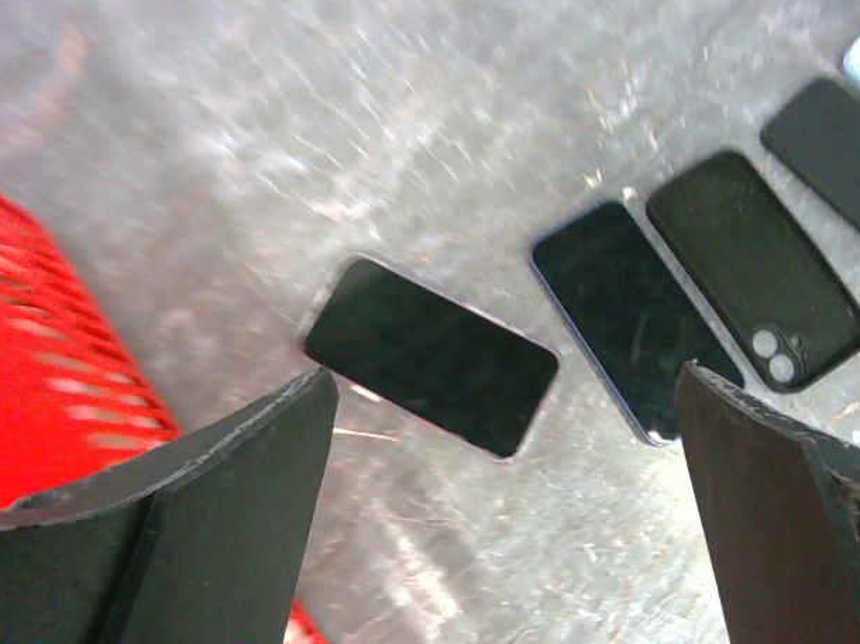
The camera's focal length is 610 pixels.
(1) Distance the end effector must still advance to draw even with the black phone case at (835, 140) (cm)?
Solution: 25.7 cm
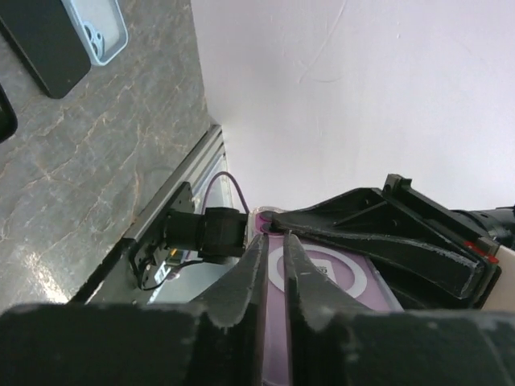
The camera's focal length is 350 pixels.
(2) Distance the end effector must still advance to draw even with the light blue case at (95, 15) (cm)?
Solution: 31.6 cm
